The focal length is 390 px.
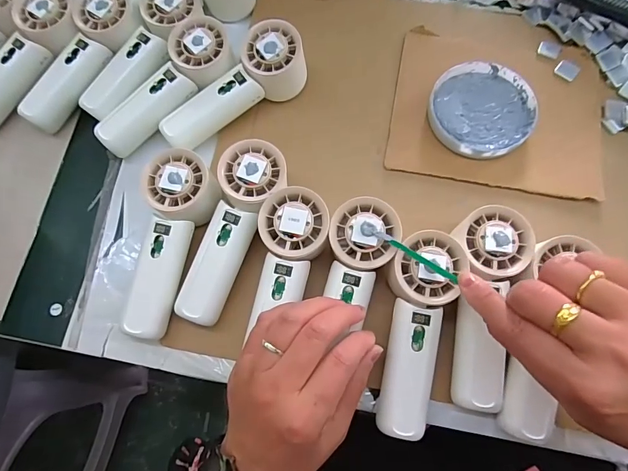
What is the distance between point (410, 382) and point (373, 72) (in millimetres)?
309

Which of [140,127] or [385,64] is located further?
[385,64]

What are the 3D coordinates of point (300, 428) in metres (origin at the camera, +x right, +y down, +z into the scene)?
(-0.008, 0.118, 0.237)

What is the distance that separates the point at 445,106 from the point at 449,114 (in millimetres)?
10

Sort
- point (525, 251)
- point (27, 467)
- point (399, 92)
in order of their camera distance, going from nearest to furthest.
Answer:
point (525, 251) < point (399, 92) < point (27, 467)

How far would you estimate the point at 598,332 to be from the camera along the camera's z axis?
0.645 feet

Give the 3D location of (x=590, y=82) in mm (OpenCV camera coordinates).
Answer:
(288, -160, 403)

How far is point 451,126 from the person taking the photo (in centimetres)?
38.4

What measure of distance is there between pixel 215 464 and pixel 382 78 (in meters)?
0.381

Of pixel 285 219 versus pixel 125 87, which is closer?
pixel 285 219

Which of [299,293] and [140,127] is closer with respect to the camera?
[299,293]

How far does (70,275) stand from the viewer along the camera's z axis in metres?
0.354

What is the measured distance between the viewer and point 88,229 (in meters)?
0.367

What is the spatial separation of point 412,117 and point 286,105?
0.131m

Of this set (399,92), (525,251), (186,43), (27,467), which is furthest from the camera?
(27,467)

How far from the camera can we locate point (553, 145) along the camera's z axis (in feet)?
1.259

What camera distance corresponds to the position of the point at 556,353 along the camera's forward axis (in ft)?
0.675

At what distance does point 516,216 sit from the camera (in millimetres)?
312

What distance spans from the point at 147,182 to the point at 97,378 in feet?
2.272

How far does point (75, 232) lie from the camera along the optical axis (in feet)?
1.199

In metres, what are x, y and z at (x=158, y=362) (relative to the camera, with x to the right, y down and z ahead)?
(-0.133, 0.110, 0.333)

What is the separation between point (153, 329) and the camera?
0.316 m

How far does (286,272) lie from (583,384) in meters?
0.202
